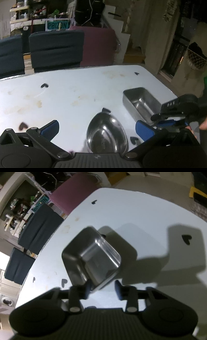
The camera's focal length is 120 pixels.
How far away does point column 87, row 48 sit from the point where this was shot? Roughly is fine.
172 centimetres
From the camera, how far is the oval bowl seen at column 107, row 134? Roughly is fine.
24 centimetres
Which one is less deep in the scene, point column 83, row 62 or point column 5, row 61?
point column 5, row 61
